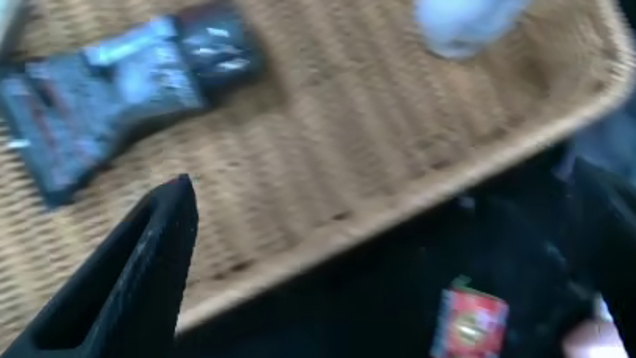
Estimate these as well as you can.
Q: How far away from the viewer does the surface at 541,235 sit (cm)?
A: 29.1 centimetres.
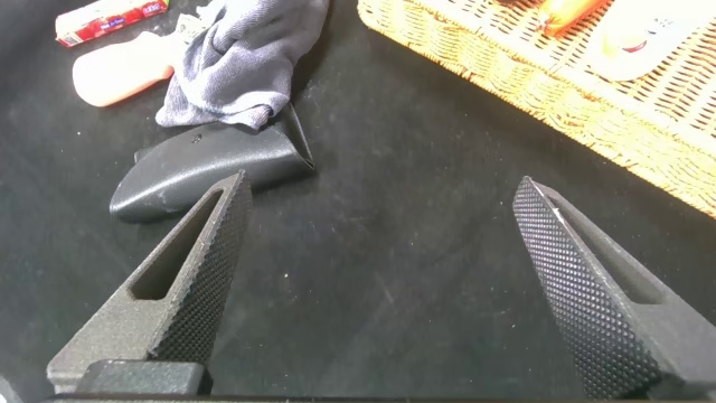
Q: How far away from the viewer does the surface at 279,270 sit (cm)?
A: 30.5 centimetres.
